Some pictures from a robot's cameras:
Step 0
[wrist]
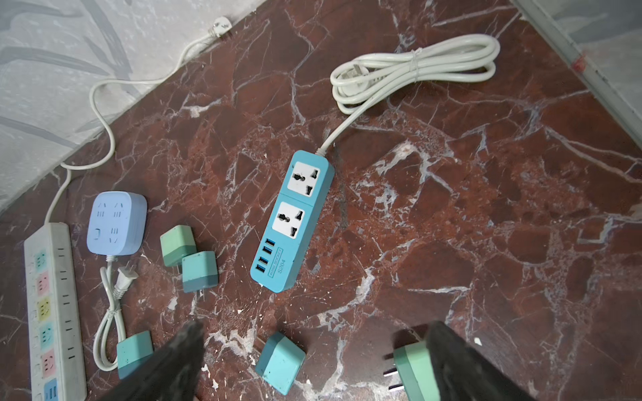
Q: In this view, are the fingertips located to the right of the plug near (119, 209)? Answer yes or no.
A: yes
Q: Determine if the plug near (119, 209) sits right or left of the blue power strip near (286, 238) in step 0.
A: left
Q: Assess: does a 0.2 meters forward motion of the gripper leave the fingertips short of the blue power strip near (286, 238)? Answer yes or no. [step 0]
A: no
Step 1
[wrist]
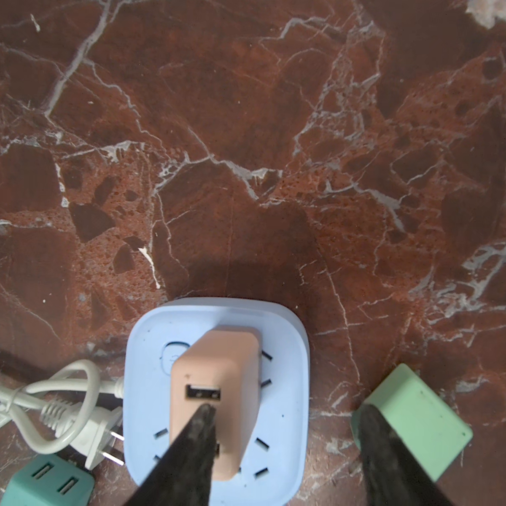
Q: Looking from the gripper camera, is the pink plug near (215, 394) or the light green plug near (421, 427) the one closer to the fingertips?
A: the pink plug
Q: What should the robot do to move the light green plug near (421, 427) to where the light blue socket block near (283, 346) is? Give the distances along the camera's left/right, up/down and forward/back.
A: 0.069 meters to the left, then 0.037 meters up, then 0.004 meters forward
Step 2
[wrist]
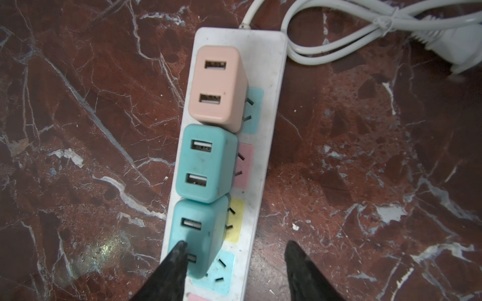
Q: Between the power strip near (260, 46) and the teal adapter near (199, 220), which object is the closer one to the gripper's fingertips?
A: the teal adapter
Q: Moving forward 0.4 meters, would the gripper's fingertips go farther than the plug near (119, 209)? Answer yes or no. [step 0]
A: yes
